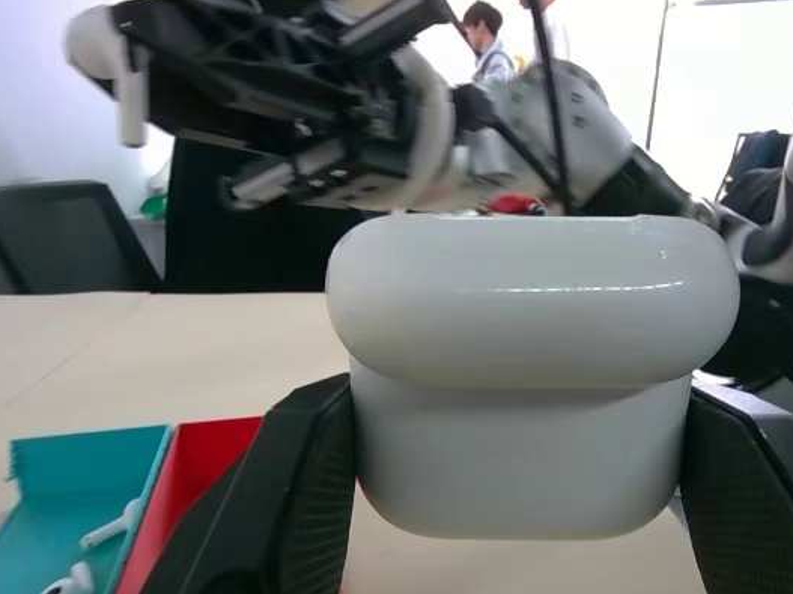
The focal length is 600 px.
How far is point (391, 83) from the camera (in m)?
0.205
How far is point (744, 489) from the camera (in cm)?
7.3
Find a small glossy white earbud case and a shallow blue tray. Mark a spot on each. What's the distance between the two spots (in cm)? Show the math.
Small glossy white earbud case: pixel (531, 369), depth ~ 7.4 cm
Shallow blue tray: pixel (54, 504), depth ~ 36.0 cm
Difference across the image ~ 27.7 cm
Depth difference = 36.0 - 7.4 = 28.6 cm
Total distance = sqrt(difference across the image**2 + depth difference**2) = sqrt(27.7**2 + 28.6**2) = 39.8 cm
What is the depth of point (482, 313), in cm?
7.1
